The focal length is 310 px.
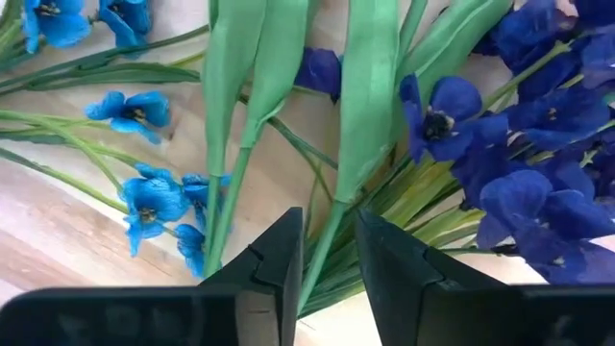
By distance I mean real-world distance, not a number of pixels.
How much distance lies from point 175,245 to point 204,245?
27mm

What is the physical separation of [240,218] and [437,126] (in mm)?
99

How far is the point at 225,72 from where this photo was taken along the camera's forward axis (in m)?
0.107

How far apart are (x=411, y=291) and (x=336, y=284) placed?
0.083 metres

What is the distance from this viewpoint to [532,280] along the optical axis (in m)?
0.139

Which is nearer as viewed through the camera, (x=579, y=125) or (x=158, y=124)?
(x=579, y=125)

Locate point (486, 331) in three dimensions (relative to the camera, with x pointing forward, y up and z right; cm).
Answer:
(4.2, -2.2, 2.5)

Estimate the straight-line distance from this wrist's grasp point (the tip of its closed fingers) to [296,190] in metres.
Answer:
0.040

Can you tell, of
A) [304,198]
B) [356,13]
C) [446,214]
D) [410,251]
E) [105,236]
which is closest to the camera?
[410,251]

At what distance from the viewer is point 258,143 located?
0.464 ft

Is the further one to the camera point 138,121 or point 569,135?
point 138,121

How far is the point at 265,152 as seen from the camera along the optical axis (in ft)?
0.466

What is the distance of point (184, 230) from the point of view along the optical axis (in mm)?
148

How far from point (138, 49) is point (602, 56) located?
0.167m

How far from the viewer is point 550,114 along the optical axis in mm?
93

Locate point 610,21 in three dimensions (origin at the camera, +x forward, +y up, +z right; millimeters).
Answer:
(84, 41, 83)

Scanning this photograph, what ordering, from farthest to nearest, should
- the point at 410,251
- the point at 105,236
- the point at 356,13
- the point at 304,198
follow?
1. the point at 105,236
2. the point at 304,198
3. the point at 356,13
4. the point at 410,251

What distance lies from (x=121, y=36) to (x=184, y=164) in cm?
6.2

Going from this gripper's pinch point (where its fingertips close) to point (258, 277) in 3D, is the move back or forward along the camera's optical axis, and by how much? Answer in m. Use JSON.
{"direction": "back", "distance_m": 0.049}

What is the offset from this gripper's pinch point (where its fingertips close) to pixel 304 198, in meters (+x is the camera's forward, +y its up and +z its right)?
(0.036, 0.006, -0.011)

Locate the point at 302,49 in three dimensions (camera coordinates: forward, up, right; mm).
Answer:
(111, 44, -1)

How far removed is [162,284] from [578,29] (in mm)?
205

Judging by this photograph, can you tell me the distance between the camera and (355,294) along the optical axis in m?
0.148

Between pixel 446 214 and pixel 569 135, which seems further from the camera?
pixel 446 214

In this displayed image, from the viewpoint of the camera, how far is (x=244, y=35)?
105 mm

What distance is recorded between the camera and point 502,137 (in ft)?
0.305

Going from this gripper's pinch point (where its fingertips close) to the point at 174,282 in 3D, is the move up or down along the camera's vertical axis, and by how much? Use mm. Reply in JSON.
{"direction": "down", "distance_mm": 42}
